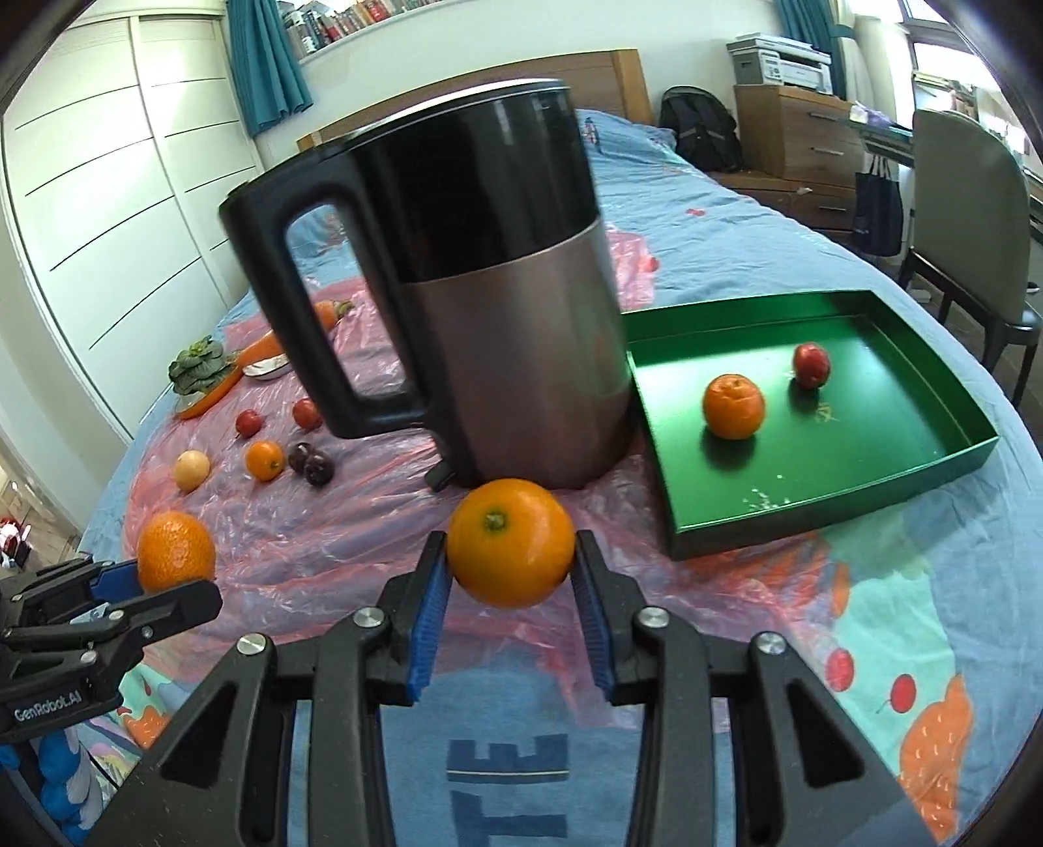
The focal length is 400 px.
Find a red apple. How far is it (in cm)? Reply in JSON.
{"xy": [813, 365], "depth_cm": 23.4}
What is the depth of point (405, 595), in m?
0.09
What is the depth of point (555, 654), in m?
0.18
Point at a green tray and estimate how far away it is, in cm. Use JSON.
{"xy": [838, 448], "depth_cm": 21.0}
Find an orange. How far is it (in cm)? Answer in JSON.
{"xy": [512, 536], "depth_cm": 9.9}
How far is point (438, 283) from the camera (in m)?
0.17
